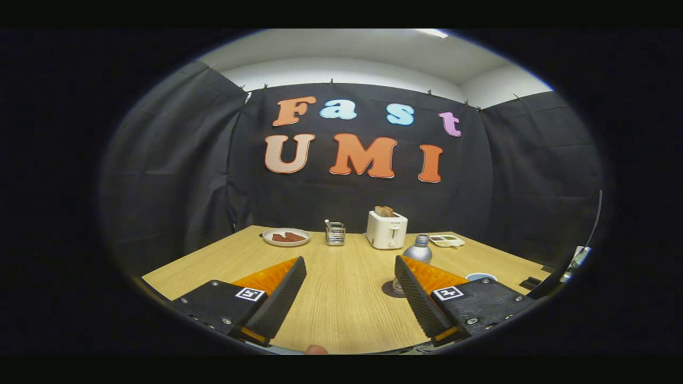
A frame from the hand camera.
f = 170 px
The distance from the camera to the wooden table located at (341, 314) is 10.3 inches.
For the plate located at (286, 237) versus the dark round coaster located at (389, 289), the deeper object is the plate.
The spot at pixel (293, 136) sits 33.8 inches from the camera.
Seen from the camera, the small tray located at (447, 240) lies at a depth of 27.5 inches.
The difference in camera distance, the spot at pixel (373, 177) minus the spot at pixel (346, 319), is 25.2 inches.
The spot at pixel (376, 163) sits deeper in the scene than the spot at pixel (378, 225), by 9.5 inches.
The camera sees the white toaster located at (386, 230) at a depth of 24.4 inches.
